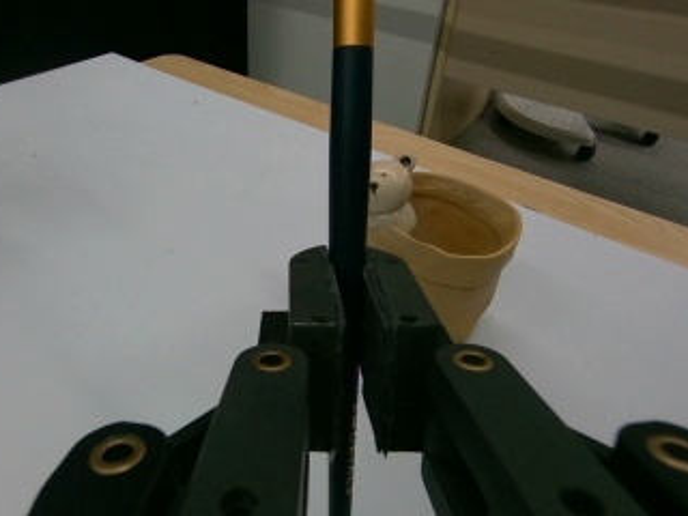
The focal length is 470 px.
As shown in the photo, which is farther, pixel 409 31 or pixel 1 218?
pixel 409 31

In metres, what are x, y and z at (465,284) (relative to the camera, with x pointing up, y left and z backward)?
(-0.013, -0.056, -0.225)

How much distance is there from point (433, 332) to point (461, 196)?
199 millimetres

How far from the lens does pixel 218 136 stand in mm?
440

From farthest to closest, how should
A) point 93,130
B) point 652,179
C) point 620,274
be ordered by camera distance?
point 652,179 > point 93,130 > point 620,274

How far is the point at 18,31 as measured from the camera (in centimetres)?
98.3

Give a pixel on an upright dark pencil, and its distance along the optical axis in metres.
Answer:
(349,162), 0.090 metres

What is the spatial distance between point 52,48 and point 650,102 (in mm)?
1510

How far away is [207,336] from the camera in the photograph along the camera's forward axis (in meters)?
0.26

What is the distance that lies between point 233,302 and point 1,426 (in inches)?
5.21

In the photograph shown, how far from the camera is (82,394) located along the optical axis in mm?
225

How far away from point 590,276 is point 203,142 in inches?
13.23

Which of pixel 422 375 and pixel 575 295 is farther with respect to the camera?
pixel 575 295

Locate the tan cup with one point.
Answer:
(459, 252)

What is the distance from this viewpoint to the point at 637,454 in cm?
5.8

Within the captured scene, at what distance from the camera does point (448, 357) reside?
0.07m

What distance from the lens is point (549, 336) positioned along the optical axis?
0.29 meters

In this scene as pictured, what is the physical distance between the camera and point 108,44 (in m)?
1.17

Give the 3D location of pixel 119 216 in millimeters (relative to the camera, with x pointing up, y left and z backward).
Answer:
(32, 169, -337)
